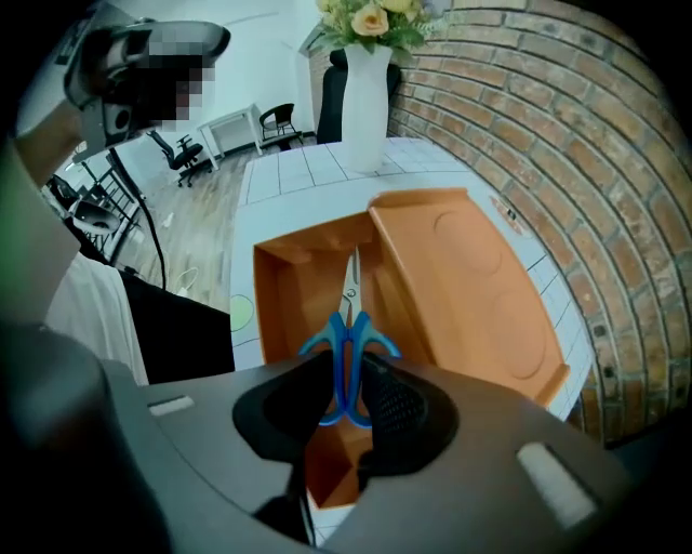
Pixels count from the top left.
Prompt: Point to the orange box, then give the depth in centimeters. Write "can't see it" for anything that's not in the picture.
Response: x=278, y=295, 17.9 cm

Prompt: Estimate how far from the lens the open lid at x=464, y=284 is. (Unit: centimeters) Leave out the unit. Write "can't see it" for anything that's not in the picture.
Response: 12.1

